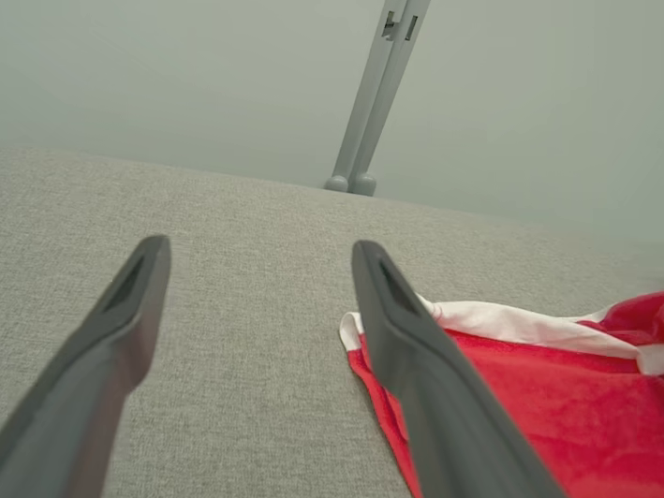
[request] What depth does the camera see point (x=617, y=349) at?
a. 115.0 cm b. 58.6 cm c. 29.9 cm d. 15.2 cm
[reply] c
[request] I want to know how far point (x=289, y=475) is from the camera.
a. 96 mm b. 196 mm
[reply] b
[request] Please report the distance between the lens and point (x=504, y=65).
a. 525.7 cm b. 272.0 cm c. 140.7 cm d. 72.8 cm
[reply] d
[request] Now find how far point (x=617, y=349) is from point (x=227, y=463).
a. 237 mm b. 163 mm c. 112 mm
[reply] a
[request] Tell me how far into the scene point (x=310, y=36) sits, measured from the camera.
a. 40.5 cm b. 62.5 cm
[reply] b
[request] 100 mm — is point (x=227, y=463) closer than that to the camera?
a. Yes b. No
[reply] b
